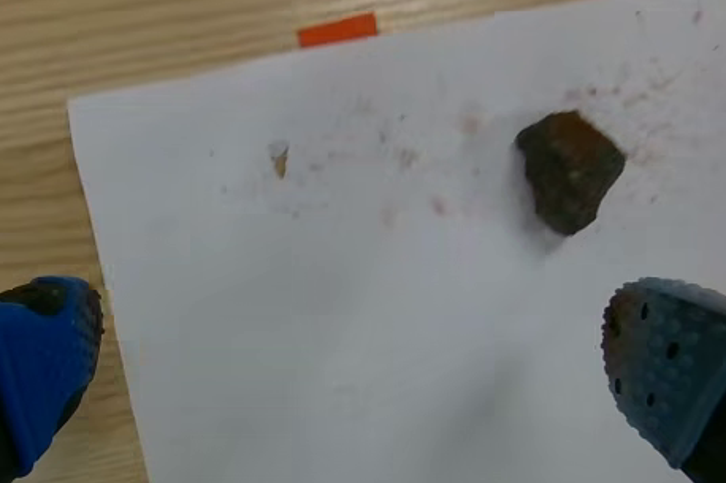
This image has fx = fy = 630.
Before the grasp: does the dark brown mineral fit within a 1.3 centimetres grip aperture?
No.
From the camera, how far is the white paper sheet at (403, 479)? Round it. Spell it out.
Seventeen centimetres.
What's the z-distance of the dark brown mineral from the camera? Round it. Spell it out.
Fourteen centimetres.
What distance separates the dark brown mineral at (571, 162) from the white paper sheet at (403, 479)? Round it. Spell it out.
Nine centimetres.
